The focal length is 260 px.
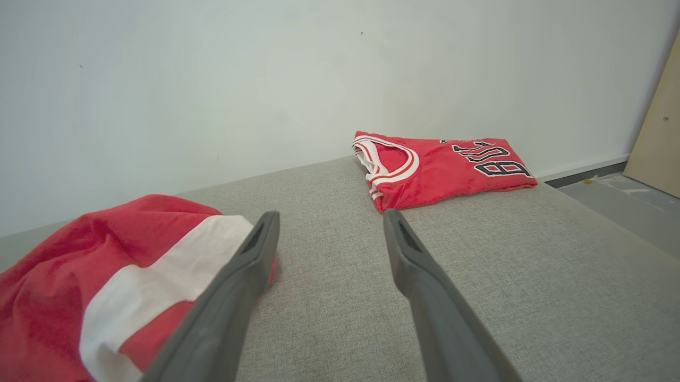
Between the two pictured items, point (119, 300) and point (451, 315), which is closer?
point (451, 315)

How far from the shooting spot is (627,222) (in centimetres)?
67.2

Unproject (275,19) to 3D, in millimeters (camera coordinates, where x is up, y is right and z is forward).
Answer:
(385, -132, 517)

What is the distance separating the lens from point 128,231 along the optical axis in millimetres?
172

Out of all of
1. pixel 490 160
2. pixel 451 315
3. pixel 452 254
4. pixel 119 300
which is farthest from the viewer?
pixel 490 160

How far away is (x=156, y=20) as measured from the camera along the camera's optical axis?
1.574 ft

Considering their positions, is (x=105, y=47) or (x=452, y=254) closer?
(x=452, y=254)

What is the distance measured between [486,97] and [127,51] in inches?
32.34

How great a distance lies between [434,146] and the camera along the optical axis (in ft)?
1.194

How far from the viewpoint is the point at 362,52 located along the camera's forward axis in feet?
1.880

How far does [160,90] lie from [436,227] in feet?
2.002

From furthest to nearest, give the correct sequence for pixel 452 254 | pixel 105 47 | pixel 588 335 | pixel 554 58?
pixel 554 58 > pixel 105 47 > pixel 452 254 > pixel 588 335

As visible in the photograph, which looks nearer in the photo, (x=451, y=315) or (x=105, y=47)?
(x=451, y=315)

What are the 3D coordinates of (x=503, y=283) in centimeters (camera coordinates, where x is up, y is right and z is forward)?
(-6.0, 13.2, 20.7)

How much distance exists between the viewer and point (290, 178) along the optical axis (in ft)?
1.395

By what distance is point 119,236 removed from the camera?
0.558 ft

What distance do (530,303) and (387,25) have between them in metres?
0.600

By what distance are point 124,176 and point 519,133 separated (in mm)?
1045

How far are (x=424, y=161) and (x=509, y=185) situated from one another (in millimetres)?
104

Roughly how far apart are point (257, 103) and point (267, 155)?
0.399 ft

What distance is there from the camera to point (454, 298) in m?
0.070

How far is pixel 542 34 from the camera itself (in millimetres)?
611

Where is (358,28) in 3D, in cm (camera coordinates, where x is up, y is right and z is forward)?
(38.9, 3.8, 55.0)
